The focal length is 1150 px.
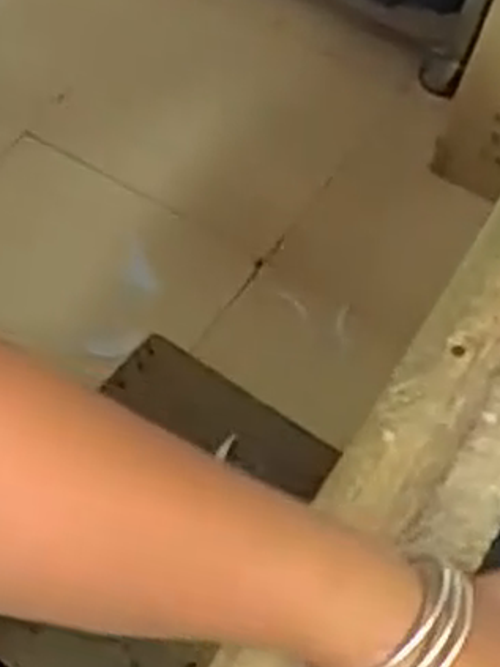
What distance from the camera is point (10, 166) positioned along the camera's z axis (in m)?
1.866

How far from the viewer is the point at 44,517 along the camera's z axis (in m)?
0.388

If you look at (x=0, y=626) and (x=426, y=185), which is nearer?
(x=0, y=626)

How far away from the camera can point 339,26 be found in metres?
2.102

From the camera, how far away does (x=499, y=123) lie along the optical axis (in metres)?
1.911

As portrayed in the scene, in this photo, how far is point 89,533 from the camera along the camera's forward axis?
39.1 centimetres

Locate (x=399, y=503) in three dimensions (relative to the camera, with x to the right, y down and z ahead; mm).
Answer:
(65, 75, 516)

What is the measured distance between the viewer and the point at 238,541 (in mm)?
394

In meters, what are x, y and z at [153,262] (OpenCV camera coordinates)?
(-0.163, -0.120, 1.933)

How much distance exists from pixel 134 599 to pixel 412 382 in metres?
0.188

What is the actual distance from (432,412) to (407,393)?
1.5 cm

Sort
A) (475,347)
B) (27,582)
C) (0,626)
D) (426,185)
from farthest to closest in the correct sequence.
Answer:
(426,185)
(0,626)
(475,347)
(27,582)

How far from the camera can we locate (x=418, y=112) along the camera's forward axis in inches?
82.09

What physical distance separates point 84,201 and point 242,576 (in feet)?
5.167

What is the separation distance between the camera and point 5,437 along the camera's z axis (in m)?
0.381

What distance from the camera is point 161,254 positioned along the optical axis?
193.3 cm

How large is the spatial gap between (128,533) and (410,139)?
5.829 ft

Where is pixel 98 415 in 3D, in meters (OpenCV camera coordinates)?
(-0.052, 0.028, 0.395)

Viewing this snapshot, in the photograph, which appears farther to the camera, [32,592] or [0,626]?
[0,626]

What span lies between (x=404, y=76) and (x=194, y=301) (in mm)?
572

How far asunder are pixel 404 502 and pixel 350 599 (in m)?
0.129

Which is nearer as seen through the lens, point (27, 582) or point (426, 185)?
point (27, 582)

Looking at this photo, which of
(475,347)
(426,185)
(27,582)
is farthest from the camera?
(426,185)
